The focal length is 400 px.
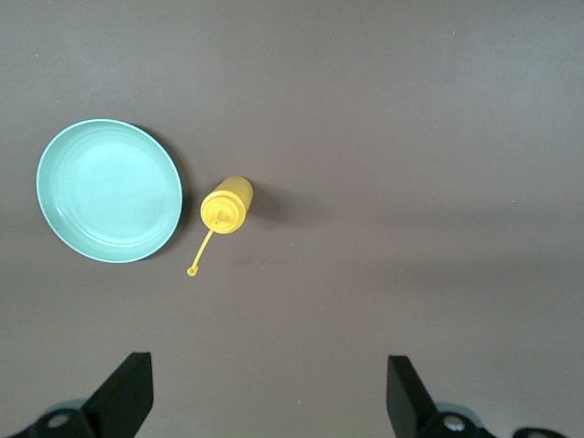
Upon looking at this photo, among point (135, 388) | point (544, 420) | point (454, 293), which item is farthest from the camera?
point (544, 420)

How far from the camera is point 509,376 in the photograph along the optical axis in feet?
2.05

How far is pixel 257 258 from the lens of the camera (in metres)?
0.59

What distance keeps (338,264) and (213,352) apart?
24.3cm

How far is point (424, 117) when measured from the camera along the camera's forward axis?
534 millimetres

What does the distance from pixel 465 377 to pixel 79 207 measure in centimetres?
64.1

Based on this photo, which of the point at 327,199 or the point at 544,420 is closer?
the point at 327,199

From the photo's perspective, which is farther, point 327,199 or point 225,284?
point 225,284

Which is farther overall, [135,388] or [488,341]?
[488,341]

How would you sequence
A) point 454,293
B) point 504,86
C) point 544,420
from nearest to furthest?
point 504,86
point 454,293
point 544,420

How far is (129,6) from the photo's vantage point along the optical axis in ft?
1.68

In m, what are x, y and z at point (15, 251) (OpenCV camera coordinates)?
(-0.413, 0.048, 0.600)

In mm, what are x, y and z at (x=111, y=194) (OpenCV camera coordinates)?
(-255, -35, 569)

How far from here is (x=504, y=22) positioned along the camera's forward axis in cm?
50.3

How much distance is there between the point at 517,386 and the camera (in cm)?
63.0

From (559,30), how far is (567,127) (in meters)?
0.13

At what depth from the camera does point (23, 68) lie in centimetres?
53.6

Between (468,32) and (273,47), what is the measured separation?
0.25 m

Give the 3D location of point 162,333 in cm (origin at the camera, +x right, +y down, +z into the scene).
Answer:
(-20.2, 17.9, 62.7)

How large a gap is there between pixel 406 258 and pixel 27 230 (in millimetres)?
558

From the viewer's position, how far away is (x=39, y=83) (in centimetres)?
53.9

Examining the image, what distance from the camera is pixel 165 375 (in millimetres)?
645

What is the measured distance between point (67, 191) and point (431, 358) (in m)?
0.60
